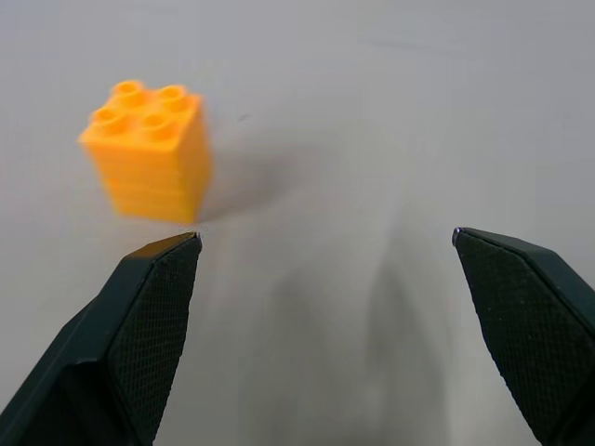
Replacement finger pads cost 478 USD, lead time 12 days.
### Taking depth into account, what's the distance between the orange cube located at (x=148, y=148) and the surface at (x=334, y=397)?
9.7 centimeters

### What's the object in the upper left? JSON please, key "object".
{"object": "orange toy building brick"}

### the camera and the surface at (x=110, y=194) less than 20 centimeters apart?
yes

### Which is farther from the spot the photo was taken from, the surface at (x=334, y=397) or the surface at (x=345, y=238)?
the surface at (x=345, y=238)

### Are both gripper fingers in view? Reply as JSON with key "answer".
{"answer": "yes"}

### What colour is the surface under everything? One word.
Grey

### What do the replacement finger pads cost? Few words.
478 USD

